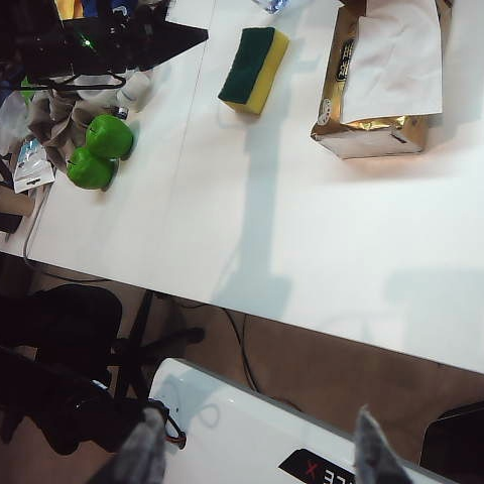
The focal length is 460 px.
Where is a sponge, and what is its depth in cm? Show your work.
Position in the image: (262, 45)
Opposite edges: (238, 110), (268, 28)
Span in the image = √((268 − 238)² + (110 − 28)²) = 87 px
Real span ≈ 10.8 cm
Depth = focal length × real span / span in the image = 460 × 10.8 / 87 = 57.1 cm
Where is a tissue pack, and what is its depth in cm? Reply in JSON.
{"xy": [396, 135], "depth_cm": 38.7}
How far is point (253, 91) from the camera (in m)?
0.585
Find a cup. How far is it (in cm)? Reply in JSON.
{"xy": [2, 201], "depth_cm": 122.1}
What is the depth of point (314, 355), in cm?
145.4
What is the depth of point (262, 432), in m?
0.472
